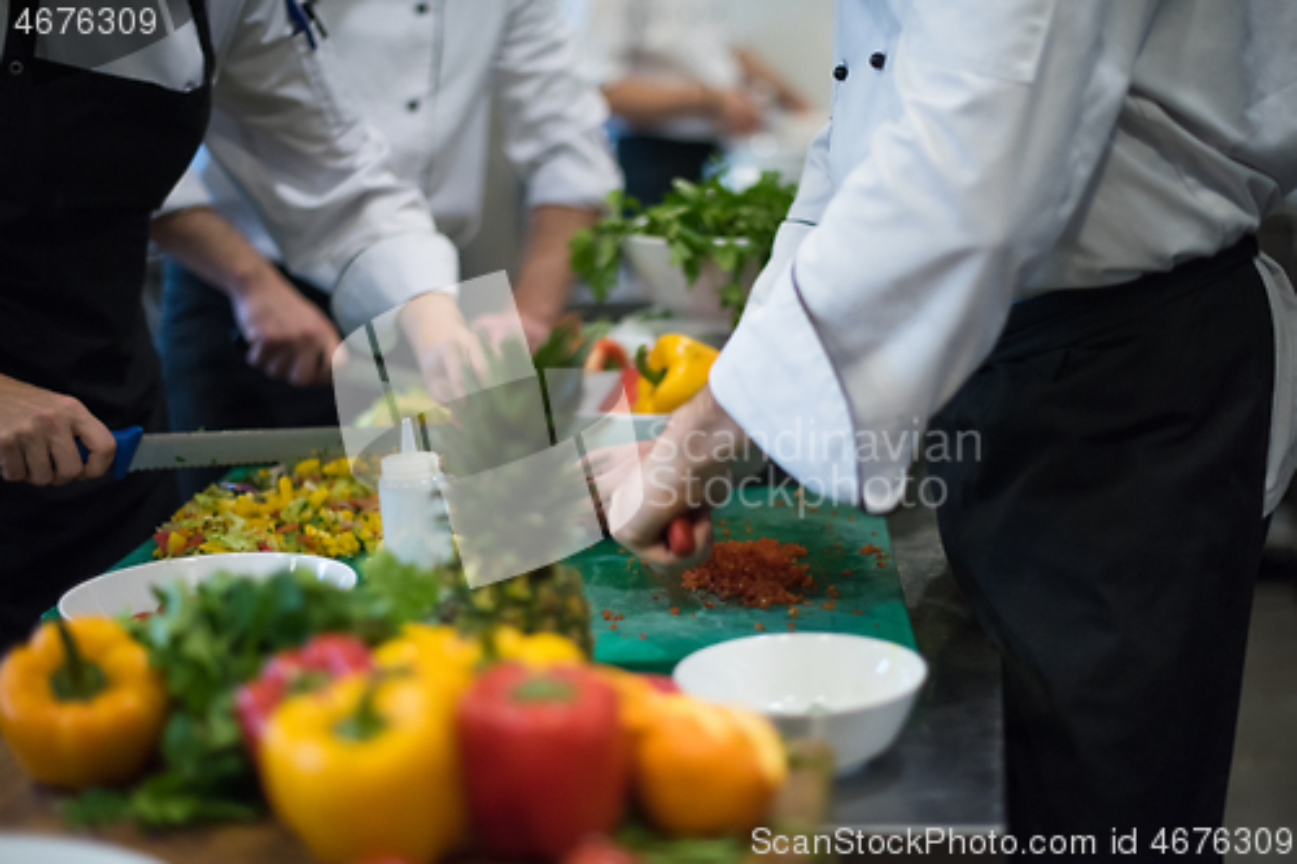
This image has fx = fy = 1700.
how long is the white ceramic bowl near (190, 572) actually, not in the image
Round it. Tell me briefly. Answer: I'd put the white ceramic bowl near (190, 572) at 0.2 metres.
